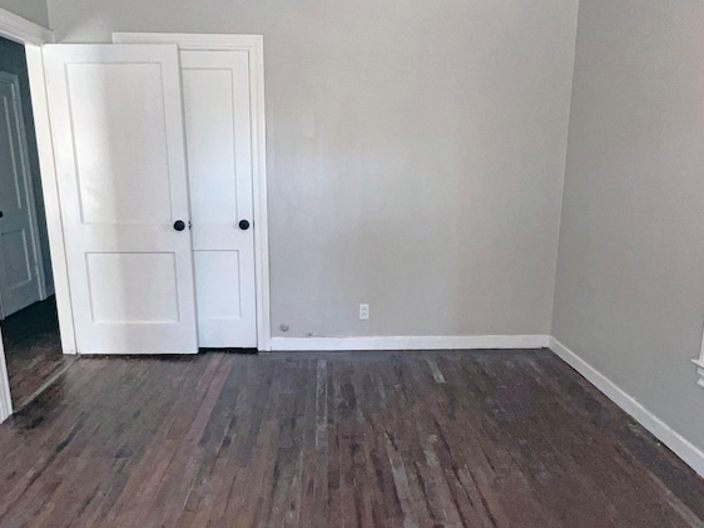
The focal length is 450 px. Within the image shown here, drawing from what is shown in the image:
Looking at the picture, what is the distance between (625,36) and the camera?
2.59 m

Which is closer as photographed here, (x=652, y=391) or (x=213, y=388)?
(x=652, y=391)

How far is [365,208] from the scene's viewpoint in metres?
3.28

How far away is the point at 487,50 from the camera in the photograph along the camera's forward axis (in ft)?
10.1

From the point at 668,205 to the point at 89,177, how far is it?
3.49m

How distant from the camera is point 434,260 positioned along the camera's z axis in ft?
11.1

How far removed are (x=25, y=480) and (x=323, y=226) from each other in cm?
218

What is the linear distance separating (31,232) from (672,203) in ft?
17.0

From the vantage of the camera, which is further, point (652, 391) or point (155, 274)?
point (155, 274)

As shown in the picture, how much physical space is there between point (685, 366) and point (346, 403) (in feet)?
5.76

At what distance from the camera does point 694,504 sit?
1.94 metres

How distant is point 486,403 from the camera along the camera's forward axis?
2750 mm

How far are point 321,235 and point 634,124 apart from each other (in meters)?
2.04

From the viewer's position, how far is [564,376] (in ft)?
10.1

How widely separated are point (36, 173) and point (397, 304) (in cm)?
385

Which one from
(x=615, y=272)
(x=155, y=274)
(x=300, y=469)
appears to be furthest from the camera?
(x=155, y=274)

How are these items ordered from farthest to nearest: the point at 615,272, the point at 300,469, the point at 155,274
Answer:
the point at 155,274, the point at 615,272, the point at 300,469

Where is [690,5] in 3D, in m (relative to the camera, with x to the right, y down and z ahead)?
(1.59, -1.21, 2.13)

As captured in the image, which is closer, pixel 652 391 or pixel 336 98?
pixel 652 391

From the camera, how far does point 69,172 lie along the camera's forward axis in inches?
119

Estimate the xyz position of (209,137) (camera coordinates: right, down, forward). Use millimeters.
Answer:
(-1001, -890, 3132)

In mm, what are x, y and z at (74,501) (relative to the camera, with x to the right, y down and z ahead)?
(-1173, 999, 1903)

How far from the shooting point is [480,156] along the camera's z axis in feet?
10.6
